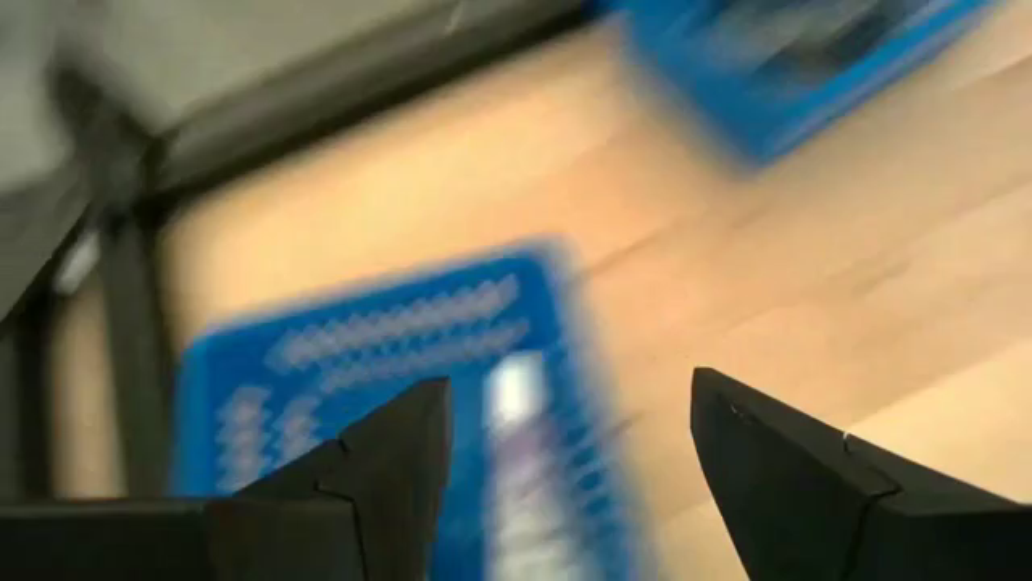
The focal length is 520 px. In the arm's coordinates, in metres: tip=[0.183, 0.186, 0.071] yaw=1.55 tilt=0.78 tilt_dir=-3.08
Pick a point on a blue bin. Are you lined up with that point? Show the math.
Blue bin: pixel (439, 339)
Where the gripper would land if lowered straight down: (568, 443)
Offset right in the image ≈ -0.046 m
Offset up in the image ≈ 0.038 m
Image right, in the arm's axes = (cos(yaw), sin(yaw)) = (cos(1.55), sin(1.55)) = (0.021, 1.000)
Image up, in the arm's axes = (-sin(yaw), cos(yaw)) = (-1.000, 0.021)
Move = offset right * image right + offset up * image up = -0.046 * (0.021, 1.000) + 0.038 * (-1.000, 0.021) = (-0.039, -0.045) m
Goal = tip + move = (0.183, 0.186) + (-0.039, -0.045) = (0.144, 0.141) m
Length of the move = sqrt((-0.039)^2 + (-0.045)^2) = 0.060 m
Lined up (within 0.02 m)? 0.060 >= 0.02, so no
